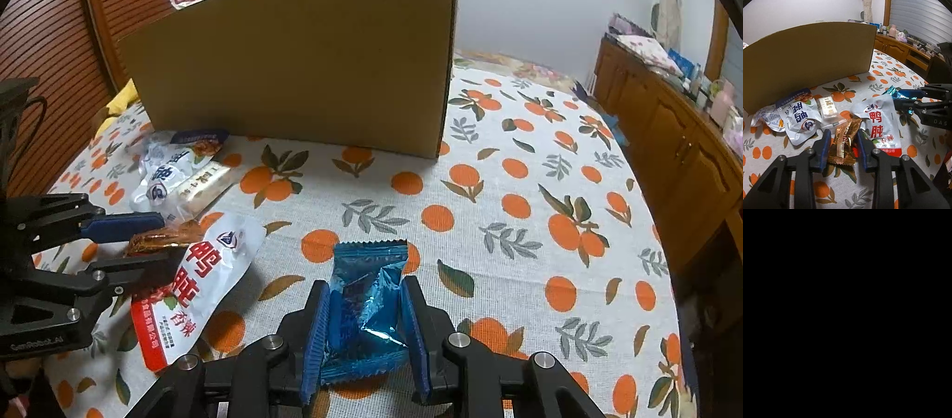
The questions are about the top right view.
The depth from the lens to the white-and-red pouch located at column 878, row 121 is 12.3 centimeters.
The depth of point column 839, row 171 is 9.4 centimeters.
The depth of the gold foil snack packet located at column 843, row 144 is 10.2 centimeters.
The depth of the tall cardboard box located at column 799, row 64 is 13.7 centimeters.
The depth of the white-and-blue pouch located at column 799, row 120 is 11.5 centimeters.
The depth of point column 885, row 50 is 124.0 centimeters.
